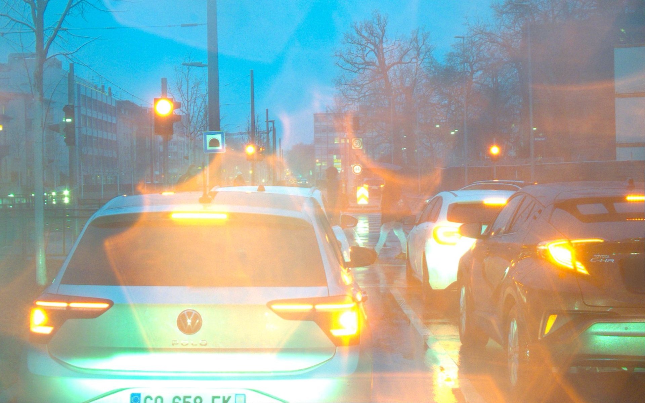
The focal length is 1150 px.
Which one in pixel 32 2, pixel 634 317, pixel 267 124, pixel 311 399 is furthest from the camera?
pixel 267 124

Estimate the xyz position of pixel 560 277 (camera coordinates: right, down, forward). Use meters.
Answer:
(1.56, 0.52, 7.45)

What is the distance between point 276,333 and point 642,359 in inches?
120

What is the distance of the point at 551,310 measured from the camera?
7.36 metres

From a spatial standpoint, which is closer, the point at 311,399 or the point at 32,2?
the point at 311,399

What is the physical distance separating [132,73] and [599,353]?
1000 inches

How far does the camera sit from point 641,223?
7.29 metres

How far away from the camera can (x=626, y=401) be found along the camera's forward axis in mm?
7224

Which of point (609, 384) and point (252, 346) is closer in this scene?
point (252, 346)

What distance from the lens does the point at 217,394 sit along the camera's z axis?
5107 millimetres

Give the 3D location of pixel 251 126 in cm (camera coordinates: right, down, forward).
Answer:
(-189, -194, 3184)

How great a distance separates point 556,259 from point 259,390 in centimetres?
298

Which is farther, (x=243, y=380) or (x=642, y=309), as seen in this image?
(x=642, y=309)

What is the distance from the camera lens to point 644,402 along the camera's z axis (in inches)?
284

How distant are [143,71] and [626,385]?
25500mm

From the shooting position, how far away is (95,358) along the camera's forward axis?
5.15m

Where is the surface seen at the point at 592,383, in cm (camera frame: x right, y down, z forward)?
(173, 118, 734)

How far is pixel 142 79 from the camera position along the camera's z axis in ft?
104

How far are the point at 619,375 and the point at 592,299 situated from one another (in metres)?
0.51

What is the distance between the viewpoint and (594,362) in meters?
7.31

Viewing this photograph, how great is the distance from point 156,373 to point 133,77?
26924mm

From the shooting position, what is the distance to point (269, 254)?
5202mm

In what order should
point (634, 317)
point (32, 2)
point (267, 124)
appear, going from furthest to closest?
point (267, 124), point (32, 2), point (634, 317)
